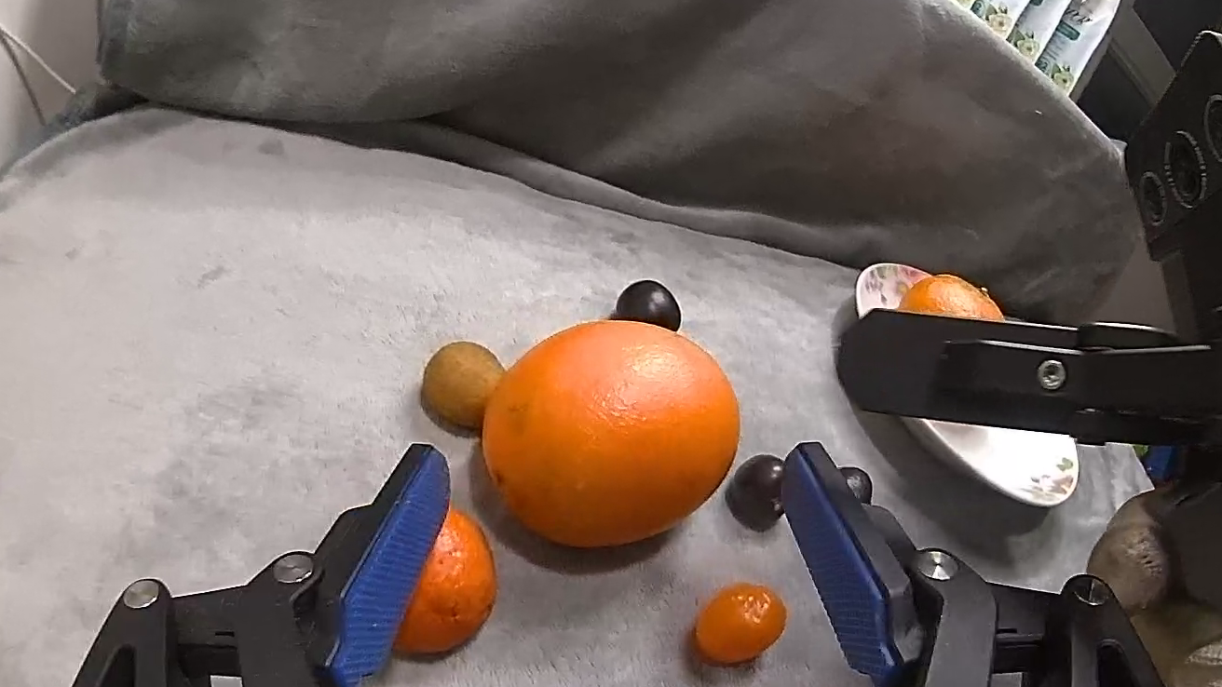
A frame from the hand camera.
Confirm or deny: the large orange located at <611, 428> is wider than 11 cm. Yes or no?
No.
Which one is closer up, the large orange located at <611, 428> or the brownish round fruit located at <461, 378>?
large orange
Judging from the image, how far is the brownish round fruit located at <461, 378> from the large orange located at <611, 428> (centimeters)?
5.8
